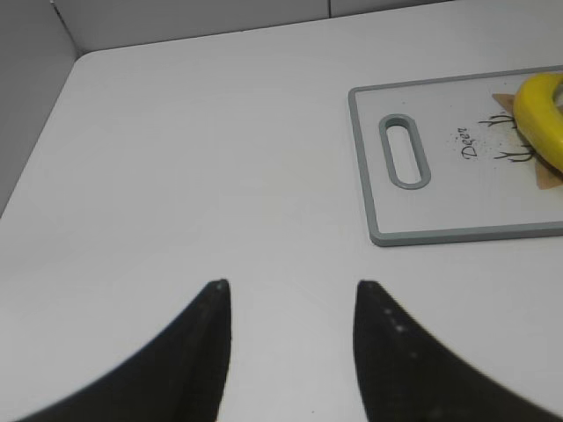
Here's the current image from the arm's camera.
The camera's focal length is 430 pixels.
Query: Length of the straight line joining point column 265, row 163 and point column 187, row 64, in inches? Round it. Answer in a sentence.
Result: It comes to 10 inches.
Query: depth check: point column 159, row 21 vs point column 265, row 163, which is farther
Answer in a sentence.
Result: Point column 159, row 21 is further.
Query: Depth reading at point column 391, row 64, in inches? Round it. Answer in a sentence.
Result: I'd say 22 inches.
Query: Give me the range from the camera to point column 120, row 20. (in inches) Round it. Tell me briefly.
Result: About 25 inches.
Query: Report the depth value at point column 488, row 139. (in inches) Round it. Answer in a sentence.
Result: The depth is 18 inches.
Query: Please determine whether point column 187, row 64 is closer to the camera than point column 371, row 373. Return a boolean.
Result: false
